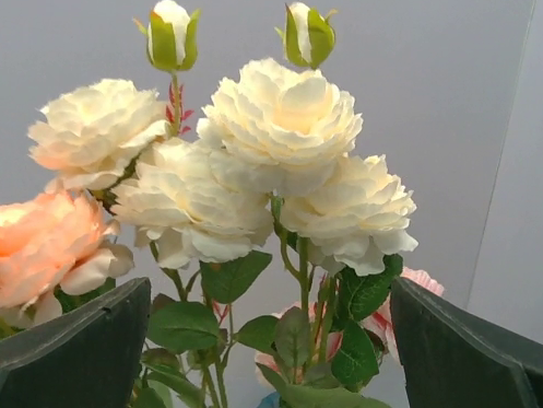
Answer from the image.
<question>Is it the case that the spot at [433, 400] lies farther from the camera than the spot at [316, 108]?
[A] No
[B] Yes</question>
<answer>A</answer>
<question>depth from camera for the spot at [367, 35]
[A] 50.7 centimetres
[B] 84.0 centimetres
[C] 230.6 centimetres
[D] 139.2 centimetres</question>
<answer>A</answer>
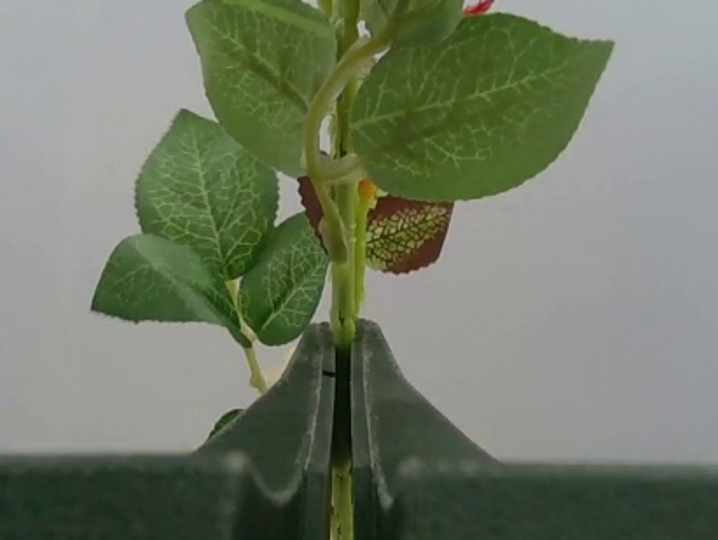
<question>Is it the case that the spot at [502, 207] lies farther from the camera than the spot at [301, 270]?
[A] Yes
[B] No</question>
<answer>A</answer>
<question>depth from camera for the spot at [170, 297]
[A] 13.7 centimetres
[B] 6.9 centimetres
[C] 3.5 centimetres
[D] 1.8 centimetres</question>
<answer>A</answer>
